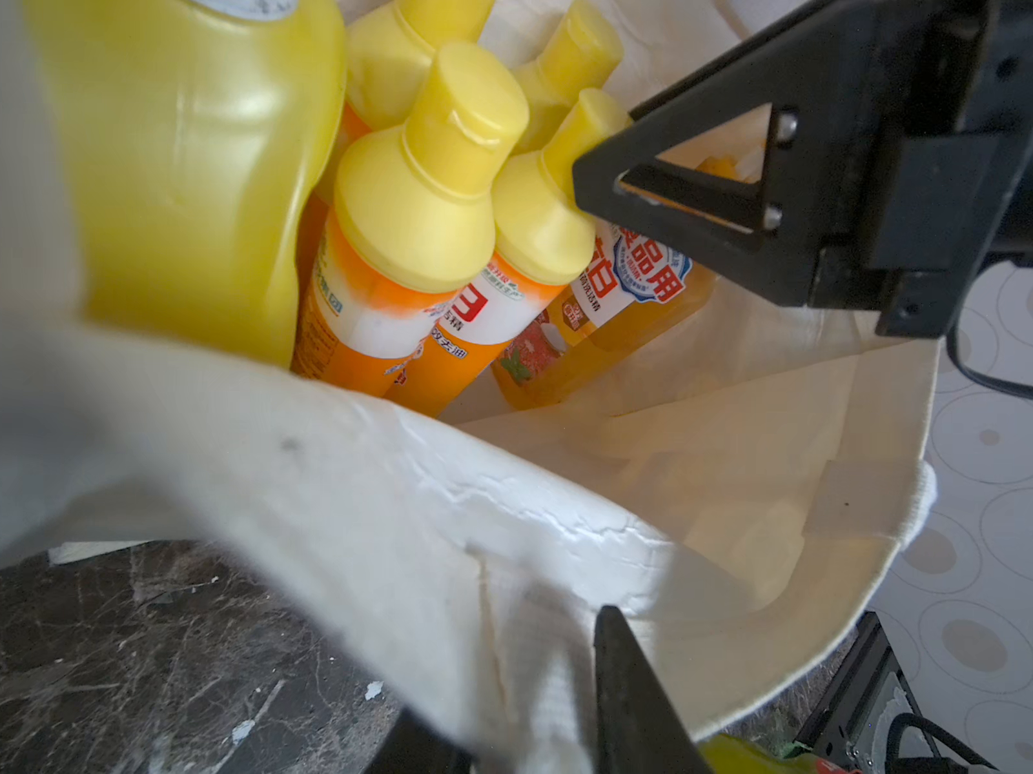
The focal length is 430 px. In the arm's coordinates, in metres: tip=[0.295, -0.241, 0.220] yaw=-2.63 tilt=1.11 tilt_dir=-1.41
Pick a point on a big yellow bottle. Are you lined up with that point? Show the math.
Big yellow bottle: pixel (407, 243)
Going straight down, the gripper lands at: (534, 631)
Error right in the picture ≈ -0.040 m
Error up in the picture ≈ 0.095 m
Picture right, in the arm's axes = (cos(yaw), sin(yaw)) = (cos(-2.63), sin(-2.63)) = (-0.872, -0.490)
Picture up, in the arm's axes = (-sin(yaw), cos(yaw)) = (0.490, -0.872)
Move = error right × picture right + error up × picture up = -0.040 × (-0.872, -0.490) + 0.095 × (0.490, -0.872) = (0.081, -0.063) m
Goal = tip + move = (0.295, -0.241) + (0.081, -0.063) = (0.376, -0.304) m
Length of the move = √(0.081² + (-0.063)²) = 0.103 m
Lined up (within 0.02 m)? 0.103 ≥ 0.02, so no
